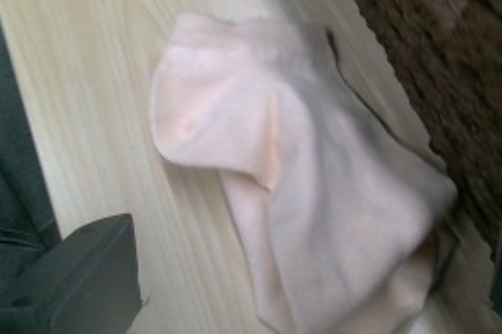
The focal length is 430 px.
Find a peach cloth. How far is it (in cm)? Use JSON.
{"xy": [338, 202], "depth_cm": 15.3}
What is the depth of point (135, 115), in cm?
20.7
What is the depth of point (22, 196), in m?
0.320
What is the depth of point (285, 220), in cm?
13.7
